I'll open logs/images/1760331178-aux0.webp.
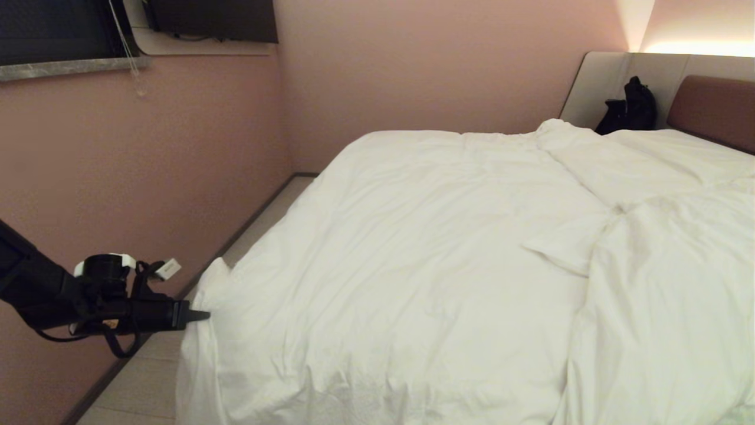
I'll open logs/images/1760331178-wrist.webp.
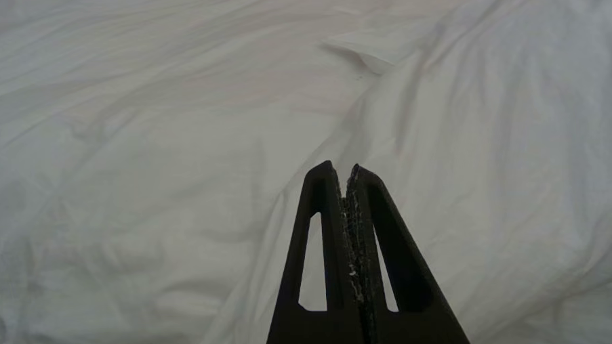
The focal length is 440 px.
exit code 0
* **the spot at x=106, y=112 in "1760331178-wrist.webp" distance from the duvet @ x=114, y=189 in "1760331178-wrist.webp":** 5 inches
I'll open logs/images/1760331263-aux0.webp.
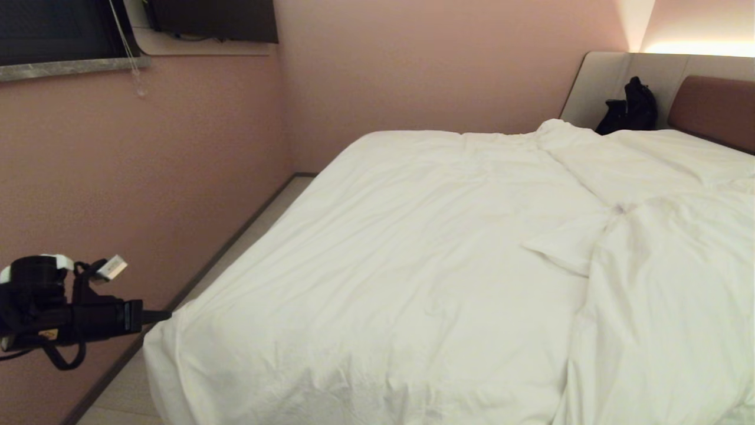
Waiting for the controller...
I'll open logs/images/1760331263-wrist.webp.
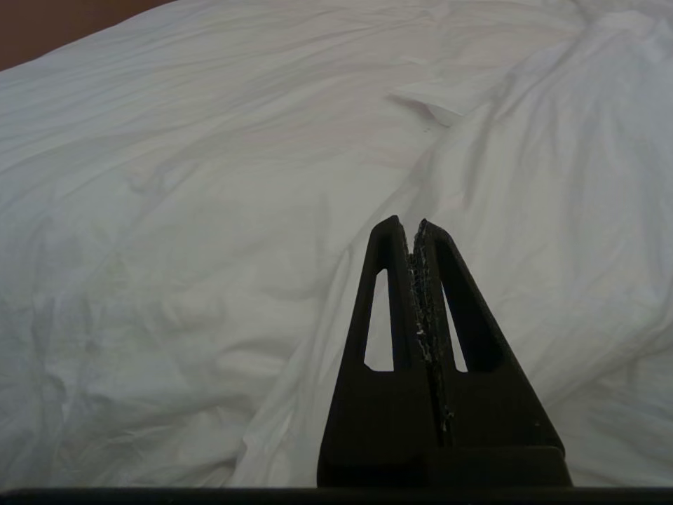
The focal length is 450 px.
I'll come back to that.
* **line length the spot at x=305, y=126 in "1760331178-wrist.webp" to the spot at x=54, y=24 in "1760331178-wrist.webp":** 22 inches
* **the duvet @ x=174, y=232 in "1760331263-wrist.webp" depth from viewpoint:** 18 inches
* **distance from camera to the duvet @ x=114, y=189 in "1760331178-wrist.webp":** 17 inches
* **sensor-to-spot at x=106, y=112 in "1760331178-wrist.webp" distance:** 20 inches
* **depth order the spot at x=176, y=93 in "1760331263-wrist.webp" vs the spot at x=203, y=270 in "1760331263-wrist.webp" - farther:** the spot at x=176, y=93 in "1760331263-wrist.webp"
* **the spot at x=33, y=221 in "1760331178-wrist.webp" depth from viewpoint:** 17 inches
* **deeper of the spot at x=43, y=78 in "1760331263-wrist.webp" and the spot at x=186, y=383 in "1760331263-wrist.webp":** the spot at x=43, y=78 in "1760331263-wrist.webp"
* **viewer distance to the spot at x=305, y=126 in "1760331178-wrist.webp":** 18 inches
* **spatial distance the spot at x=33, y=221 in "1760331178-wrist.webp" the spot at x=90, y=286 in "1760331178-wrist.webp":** 4 inches
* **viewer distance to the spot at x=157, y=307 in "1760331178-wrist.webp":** 15 inches
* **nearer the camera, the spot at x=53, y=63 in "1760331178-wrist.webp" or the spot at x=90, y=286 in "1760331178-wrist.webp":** the spot at x=90, y=286 in "1760331178-wrist.webp"
